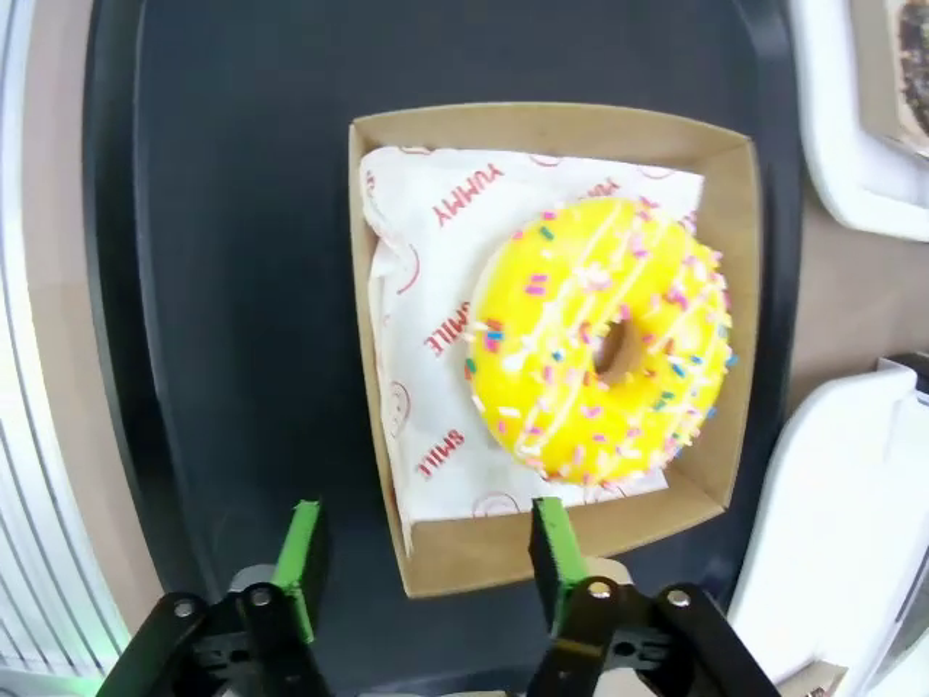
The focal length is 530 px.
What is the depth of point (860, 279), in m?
0.227
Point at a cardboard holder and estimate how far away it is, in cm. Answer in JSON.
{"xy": [459, 555], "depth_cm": 17.1}
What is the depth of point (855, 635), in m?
0.348
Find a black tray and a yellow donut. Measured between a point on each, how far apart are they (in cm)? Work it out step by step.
Black tray: at (218, 202), depth ≈ 14.8 cm
Yellow donut: at (604, 262), depth ≈ 14.0 cm
Difference in the image plane ≈ 11.8 cm
Depth difference = 14.8 - 14.0 = 0.8 cm
Straight-line distance = sqrt(difference in the image plane^2 + depth difference^2) = sqrt(11.8^2 + 0.8^2) = 11.8 cm
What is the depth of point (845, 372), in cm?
23.9
